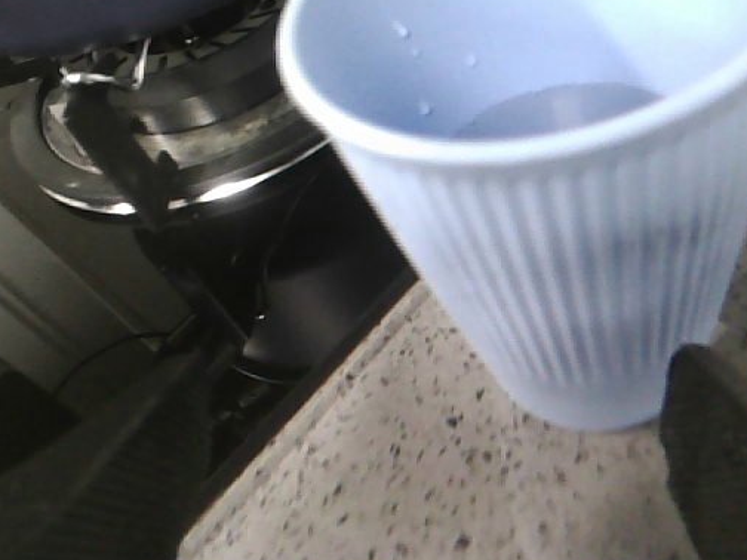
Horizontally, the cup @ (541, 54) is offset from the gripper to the right.
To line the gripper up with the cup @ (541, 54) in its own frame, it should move 2.2 centimetres right and 4.6 centimetres up.
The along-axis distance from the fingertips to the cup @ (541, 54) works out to 6.3 centimetres.
